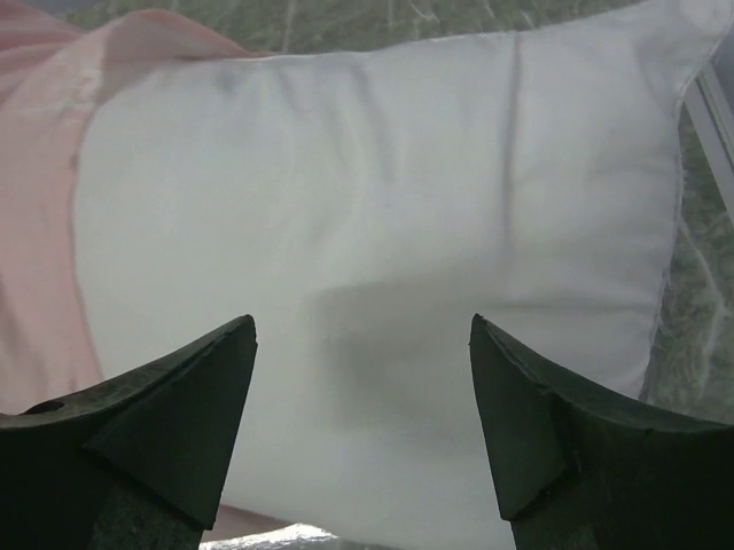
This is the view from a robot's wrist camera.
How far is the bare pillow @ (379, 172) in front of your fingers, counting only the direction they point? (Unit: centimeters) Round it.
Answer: 9 centimeters
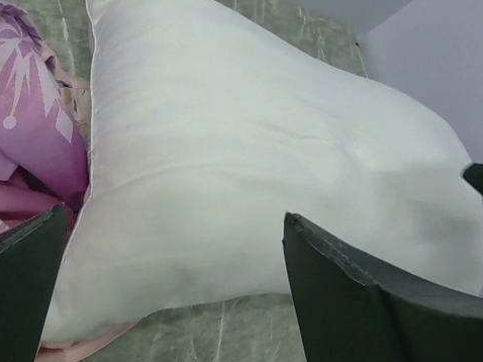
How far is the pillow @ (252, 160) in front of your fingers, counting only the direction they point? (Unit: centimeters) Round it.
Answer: 11 centimeters
